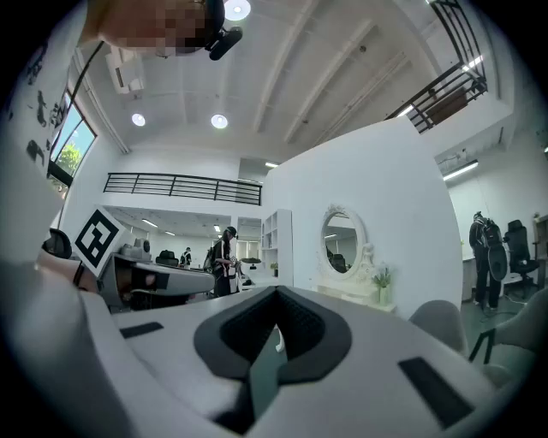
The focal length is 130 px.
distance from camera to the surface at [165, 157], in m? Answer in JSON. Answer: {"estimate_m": 3.561}
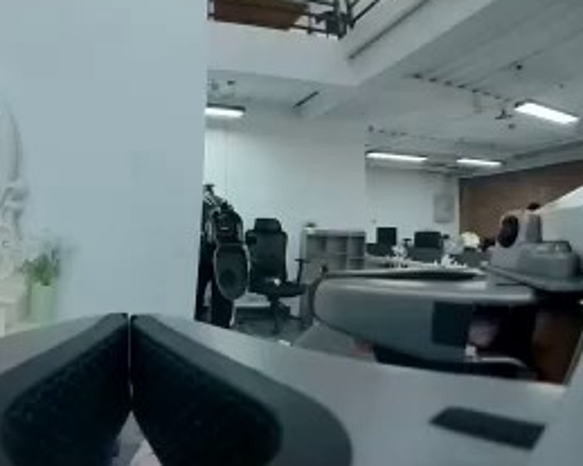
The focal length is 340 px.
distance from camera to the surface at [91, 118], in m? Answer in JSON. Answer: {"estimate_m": 0.920}
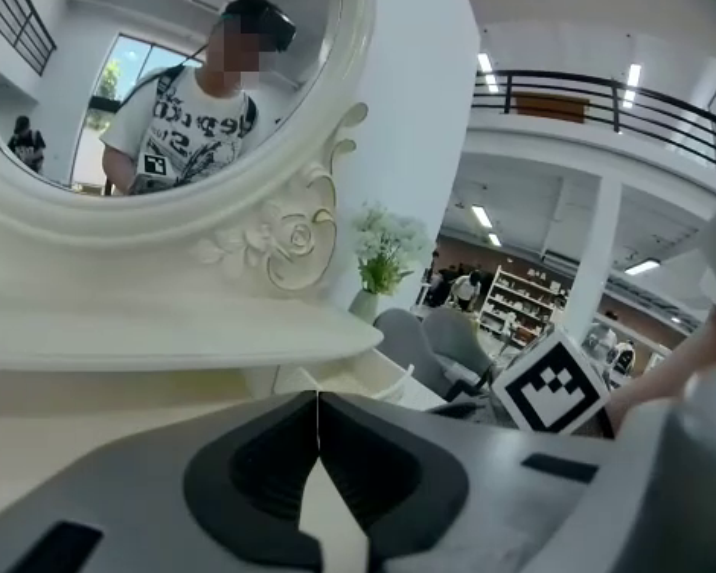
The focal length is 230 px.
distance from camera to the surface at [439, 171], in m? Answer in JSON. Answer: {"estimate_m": 0.684}
